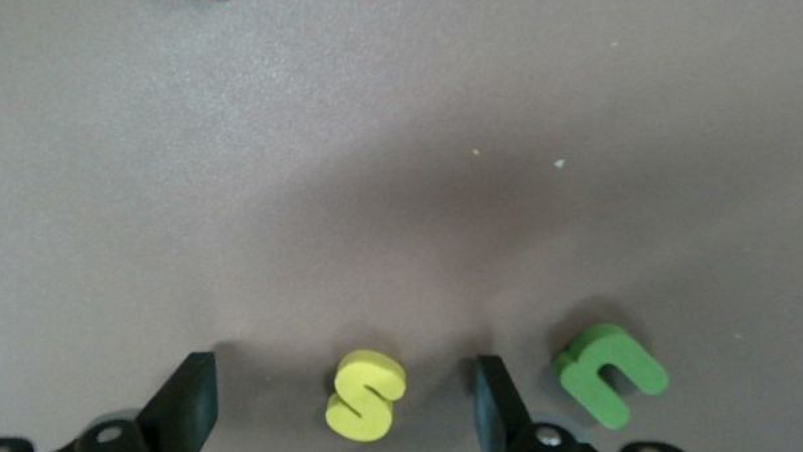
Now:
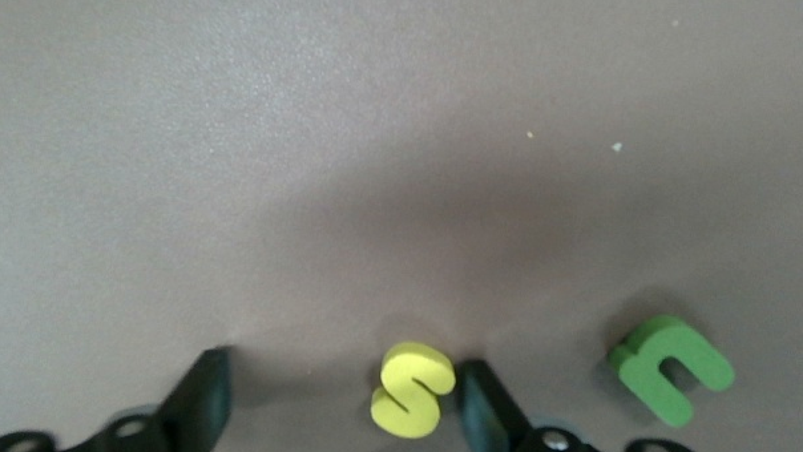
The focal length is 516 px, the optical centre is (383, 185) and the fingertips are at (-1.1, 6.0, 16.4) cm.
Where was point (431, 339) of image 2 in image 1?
[383, 347]
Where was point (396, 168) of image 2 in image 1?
[348, 184]
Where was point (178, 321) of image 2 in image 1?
[164, 323]
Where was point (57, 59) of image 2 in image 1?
[18, 78]
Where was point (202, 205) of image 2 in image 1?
[162, 220]
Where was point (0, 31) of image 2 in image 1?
out of view
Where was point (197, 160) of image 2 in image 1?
[156, 176]
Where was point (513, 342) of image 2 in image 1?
[463, 348]
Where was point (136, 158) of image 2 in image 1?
[97, 175]
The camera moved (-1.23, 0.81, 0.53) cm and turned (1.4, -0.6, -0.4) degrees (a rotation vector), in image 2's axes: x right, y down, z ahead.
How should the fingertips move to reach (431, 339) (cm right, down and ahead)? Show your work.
In image 1: (383, 347)
Lens distortion: small
With the camera's turn undone = (383, 347) rotated by (-1.4, 0.6, 0.4) degrees = (387, 361)
Parallax in x = 387 - 431 = -44 px
Pixels from centre = 387 - 383 = 4 px
Depth = (focal length · move right - pixels from centre · move ahead) / parallax = (516 · (-1.23) - 4 · 0.53) / (-44) = (-634.68 - 2.12) / (-44) = -636.8 / (-44) = 14.5 cm
Right of the camera = (x - centre x) · depth / focal length = (431 - 383) · 14.5 / 516 = 1.3 cm
Down from the camera = (y - centre y) · depth / focal length = (339 - 185) · 14.5 / 516 = 4.3 cm
From the fingertips = (right, down, depth) - fingertips = (1.3, 4.3, 14.5) - (-1.1, 6.0, 16.4) = (2.4, -1.7, -1.9) cm
Between the fingers? no
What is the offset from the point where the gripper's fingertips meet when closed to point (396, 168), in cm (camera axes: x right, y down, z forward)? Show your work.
In image 1: (348, 184)
Lens distortion: small
With the camera's turn undone = (348, 184) rotated by (-1.4, 0.6, 0.4) degrees = (353, 196)
Parallax in x = 353 - 396 = -43 px
Pixels from centre = 353 - 383 = -30 px
Depth = (focal length · move right - pixels from centre · move ahead) / parallax = (516 · (-1.23) - (-30) · 0.53) / (-43) = (-634.68 - (-15.9)) / (-43) = -618.78 / (-43) = 14.4 cm
Right of the camera = (x - centre x) · depth / focal length = (396 - 383) · 14.4 / 516 = 0.4 cm
Down from the camera = (y - centre y) · depth / focal length = (168 - 185) · 14.4 / 516 = -0.5 cm
From the fingertips = (right, down, depth) - fingertips = (0.4, -0.5, 14.4) - (-1.1, 6.0, 16.4) = (1.5, -6.5, -2.0) cm
Between the fingers? no
